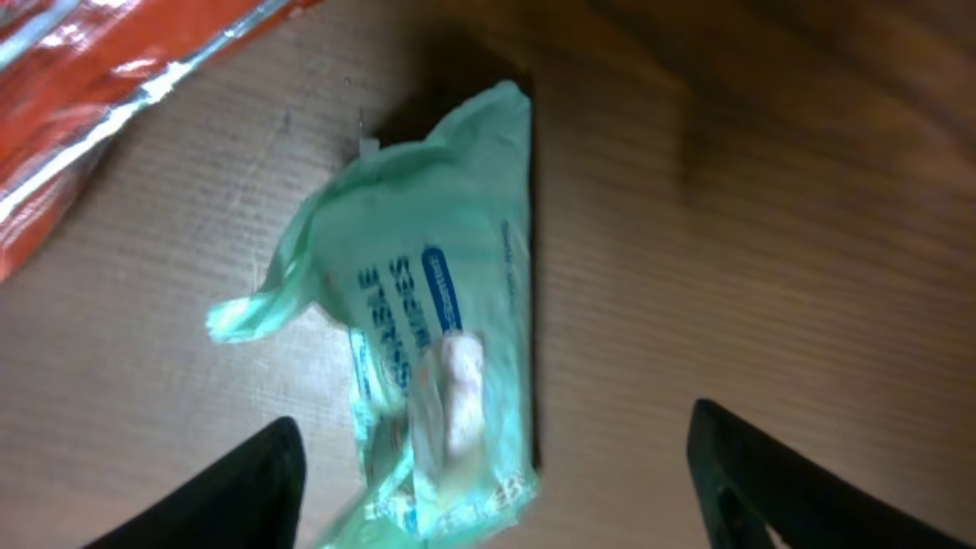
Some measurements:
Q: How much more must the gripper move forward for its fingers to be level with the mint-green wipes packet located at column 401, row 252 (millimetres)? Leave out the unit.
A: 13
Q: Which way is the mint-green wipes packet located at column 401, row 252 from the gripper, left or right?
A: left
